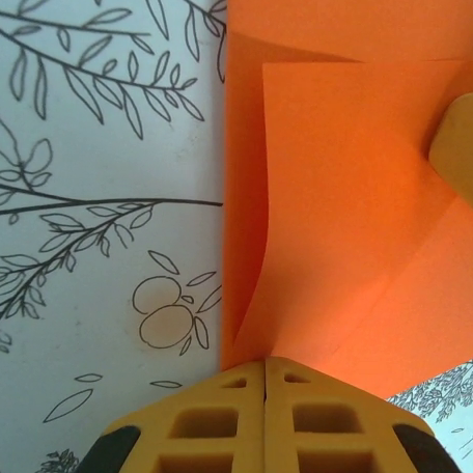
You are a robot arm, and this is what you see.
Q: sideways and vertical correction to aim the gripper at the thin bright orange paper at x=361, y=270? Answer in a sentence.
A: The offset is 22 mm right and 22 mm up.
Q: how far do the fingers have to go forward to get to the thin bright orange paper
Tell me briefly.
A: About 12 mm along the axis.
